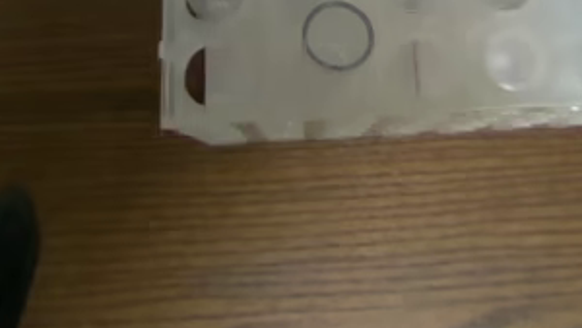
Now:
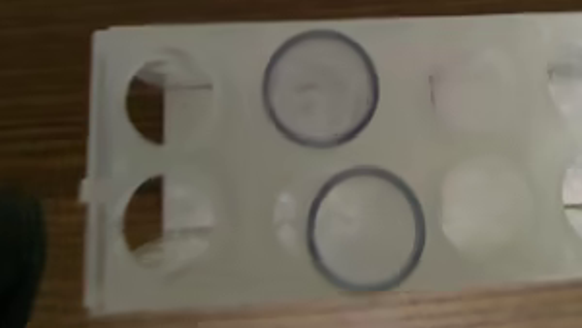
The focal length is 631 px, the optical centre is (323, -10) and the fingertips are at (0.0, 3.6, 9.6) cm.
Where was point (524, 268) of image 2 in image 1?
[460, 106]
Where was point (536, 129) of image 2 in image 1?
[468, 18]
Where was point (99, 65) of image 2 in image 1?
out of view
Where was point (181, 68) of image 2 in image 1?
out of view
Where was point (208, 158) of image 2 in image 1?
[241, 29]
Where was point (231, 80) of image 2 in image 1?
out of view
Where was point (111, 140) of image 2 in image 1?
[177, 21]
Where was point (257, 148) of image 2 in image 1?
[276, 10]
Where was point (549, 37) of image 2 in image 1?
out of view
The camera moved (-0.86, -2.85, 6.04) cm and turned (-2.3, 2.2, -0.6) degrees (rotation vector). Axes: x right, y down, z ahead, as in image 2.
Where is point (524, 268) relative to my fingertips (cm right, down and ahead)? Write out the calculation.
In image 1: (460, 106)
Lens distortion: small
Without the rotation = (460, 106) rotated by (2.3, -2.2, 0.6) degrees = (433, 81)
Parallax in y = 81 − 268 = -187 px
Pixels from centre = 81 − (-10) = 91 px
Depth = (focal length × move down − pixels from centre × move ahead) / parallax = (631 × (-2.85) − 91 × 6.04) / (-187) = (-1798.35 − 549.64) / (-187) = -2347.99 / (-187) = 12.6 cm
Right of the camera = (x − centre x) × depth / focal length = (524 − 323) × 12.6 / 631 = 4.0 cm
Down from the camera = (y − centre y) × depth / focal length = (268 − (-10)) × 12.6 / 631 = 5.6 cm
From the fingertips = (right, down, depth) − fingertips = (4.0, 5.6, 12.6) − (0.0, 3.6, 9.6) = (4.0, 2.0, 3.0) cm
If I closed now, would that point be between the fingertips? no
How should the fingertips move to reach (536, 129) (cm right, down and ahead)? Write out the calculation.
In image 1: (468, 18)
Lens distortion: small
Without the rotation = (468, 18) rotated by (2.3, -2.2, 0.6) degrees = (442, -6)
Parallax in y = -6 − 129 = -135 px
Pixels from centre = -6 − (-10) = 4 px
Depth = (focal length × move down − pixels from centre × move ahead) / parallax = (631 × (-2.85) − 4 × 6.04) / (-135) = (-1798.35 − 24.16) / (-135) = -1822.51 / (-135) = 13.5 cm
Right of the camera = (x − centre x) × depth / focal length = (536 − 323) × 13.5 / 631 = 4.6 cm
Down from the camera = (y − centre y) × depth / focal length = (129 − (-10)) × 13.5 / 631 = 3.0 cm
From the fingertips = (right, down, depth) − fingertips = (4.6, 3.0, 13.5) − (0.0, 3.6, 9.6) = (4.6, -0.6, 3.9) cm
If I closed now, would that point be between the fingertips? no
